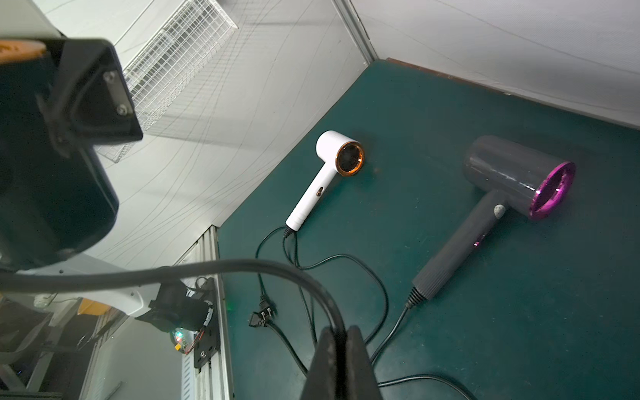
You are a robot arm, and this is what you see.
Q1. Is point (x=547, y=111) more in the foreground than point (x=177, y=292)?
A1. yes

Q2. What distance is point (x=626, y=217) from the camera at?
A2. 276 millimetres

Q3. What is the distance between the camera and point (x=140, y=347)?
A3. 772 millimetres

